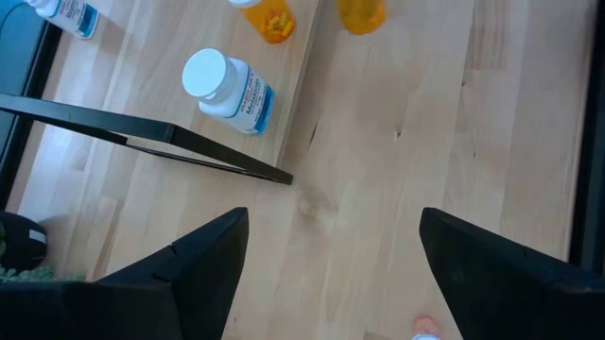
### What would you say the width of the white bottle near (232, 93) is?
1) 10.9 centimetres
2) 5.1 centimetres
2

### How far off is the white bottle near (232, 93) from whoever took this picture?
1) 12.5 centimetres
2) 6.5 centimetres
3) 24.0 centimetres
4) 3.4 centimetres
3

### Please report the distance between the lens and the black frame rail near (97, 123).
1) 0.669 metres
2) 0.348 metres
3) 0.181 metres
3

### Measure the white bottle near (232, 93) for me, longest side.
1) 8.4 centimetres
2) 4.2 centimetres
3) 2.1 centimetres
1

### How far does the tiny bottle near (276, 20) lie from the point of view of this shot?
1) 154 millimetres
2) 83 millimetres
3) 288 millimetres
3

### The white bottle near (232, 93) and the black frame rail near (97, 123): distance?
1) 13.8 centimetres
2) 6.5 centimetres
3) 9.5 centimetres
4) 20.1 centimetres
3

